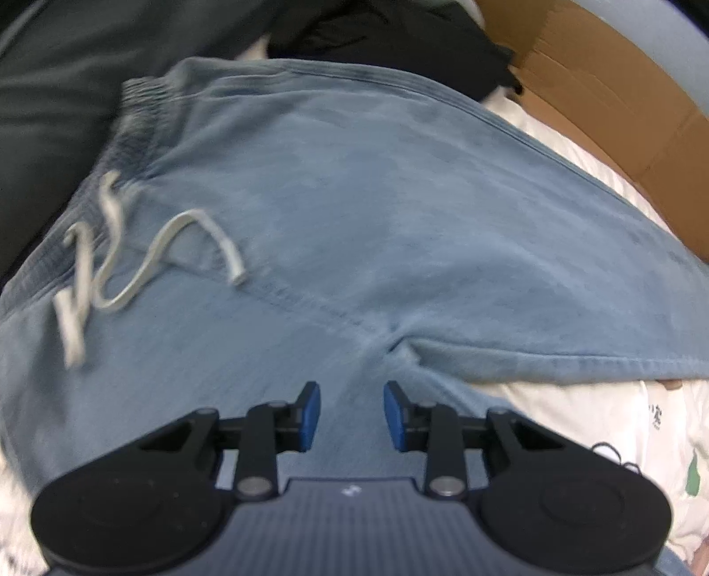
Query: What's the z-distance of the spot at pixel [342, 134] from the camera? I need it in mm. Number only.
Result: 267
Query: Tell me how far it is between the spot at pixel [599, 441] and the spot at pixel [134, 254]. I need it in mm. Number only.
Result: 414
Query: Under 170 mm from the camera, the spot at pixel [438, 70]? Return a boolean.
Result: false
Query: Length of the straight line joining the spot at pixel [438, 70] and the spot at pixel [432, 75]? I need it in mm. Number only.
Result: 11
Query: The spot at pixel [275, 130] is how far from the camera? I need it in mm. Number only.
Result: 259
Query: What's the distance from my viewpoint to the spot at pixel [599, 441]? I need it in mm. Number only.
Result: 204
Query: Looking at this photo, is the spot at pixel [134, 254] or the spot at pixel [432, 75] farther from where the picture was taken?
Result: spot at pixel [432, 75]
